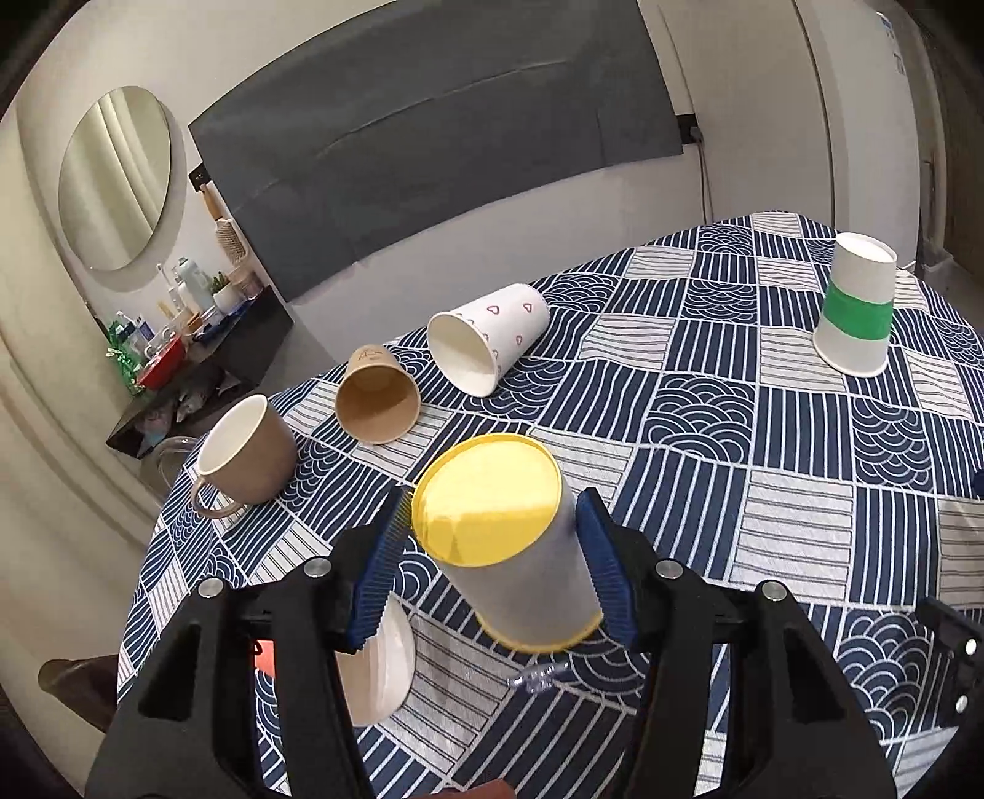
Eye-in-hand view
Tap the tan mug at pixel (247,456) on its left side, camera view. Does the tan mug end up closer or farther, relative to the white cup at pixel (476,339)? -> closer
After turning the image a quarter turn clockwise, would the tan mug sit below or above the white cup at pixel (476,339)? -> above
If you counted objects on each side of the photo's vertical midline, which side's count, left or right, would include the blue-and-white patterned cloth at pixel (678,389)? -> right
